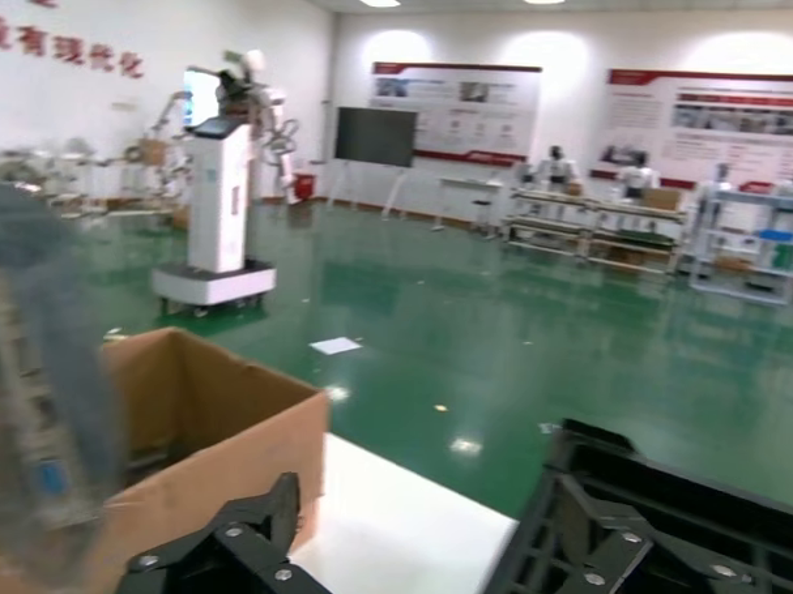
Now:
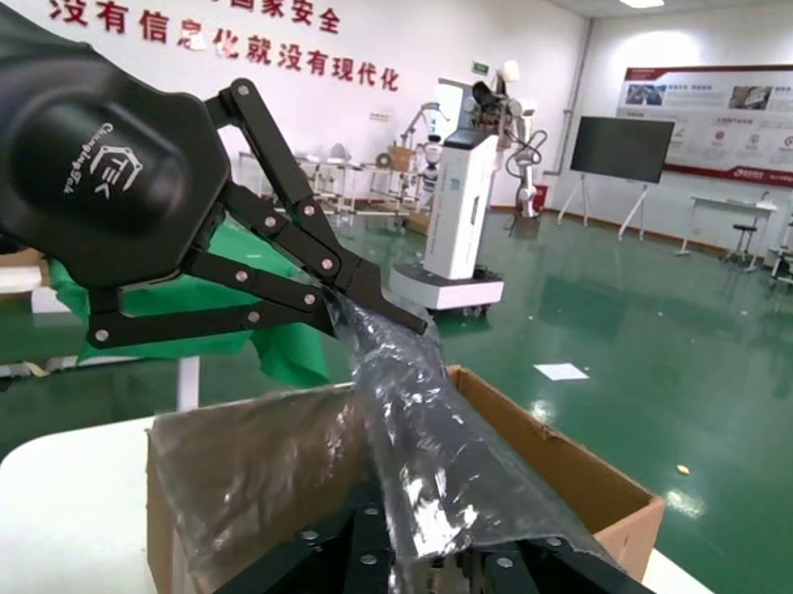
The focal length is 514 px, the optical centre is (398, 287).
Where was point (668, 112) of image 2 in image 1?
[412, 104]
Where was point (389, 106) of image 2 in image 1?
[135, 94]
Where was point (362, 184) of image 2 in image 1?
[112, 182]
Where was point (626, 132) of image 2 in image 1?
[378, 121]
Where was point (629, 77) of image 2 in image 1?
[376, 71]
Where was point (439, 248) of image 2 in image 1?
[203, 242]
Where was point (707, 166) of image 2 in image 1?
[448, 151]
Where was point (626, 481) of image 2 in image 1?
[302, 385]
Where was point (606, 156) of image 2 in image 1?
[364, 144]
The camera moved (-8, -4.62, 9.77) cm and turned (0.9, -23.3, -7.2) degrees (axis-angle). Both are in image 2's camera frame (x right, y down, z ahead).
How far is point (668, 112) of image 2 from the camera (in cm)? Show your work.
Match in image 1: (412, 104)
Lens distortion: small
With the camera's turn undone = (412, 104) rotated by (-0.9, 23.3, 7.2) degrees = (661, 111)
Shift in x = 661 − 668 = -7 px, too small to triangulate
Depth by eye ≈ 659.6 cm
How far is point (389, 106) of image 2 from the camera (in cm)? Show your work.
Match in image 1: (135, 94)
Lens distortion: small
With the camera's turn undone = (135, 94) rotated by (-0.9, 23.3, 7.2) degrees = (386, 106)
Shift in x = 386 − 389 = -3 px, too small to triangulate
Depth by eye ≈ 713.0 cm
